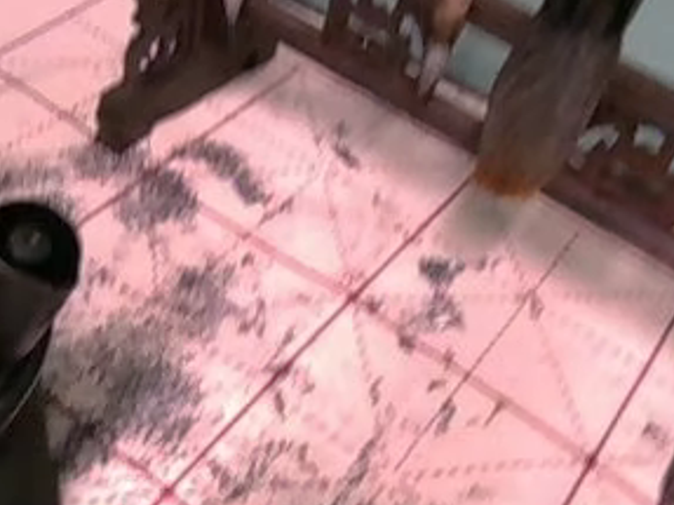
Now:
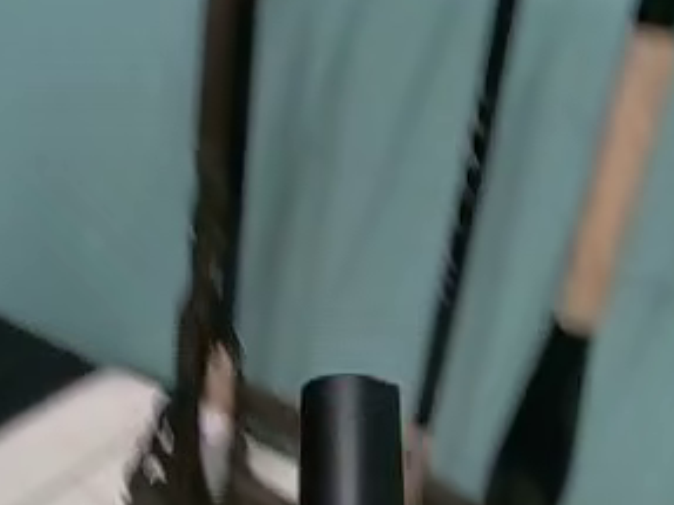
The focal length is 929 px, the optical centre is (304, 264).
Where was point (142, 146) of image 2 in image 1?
out of view
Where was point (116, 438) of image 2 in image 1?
out of view
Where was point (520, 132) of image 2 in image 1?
out of view
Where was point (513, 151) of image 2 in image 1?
out of view
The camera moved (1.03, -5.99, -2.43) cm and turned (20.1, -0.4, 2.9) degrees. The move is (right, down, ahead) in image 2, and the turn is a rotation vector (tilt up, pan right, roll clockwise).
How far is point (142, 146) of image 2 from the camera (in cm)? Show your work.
Same point in image 1: out of view, so can't triangulate
Depth ≈ 49.7 cm
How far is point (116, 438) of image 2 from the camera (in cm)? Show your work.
Same point in image 1: out of view, so can't triangulate
Depth ≈ 45.9 cm
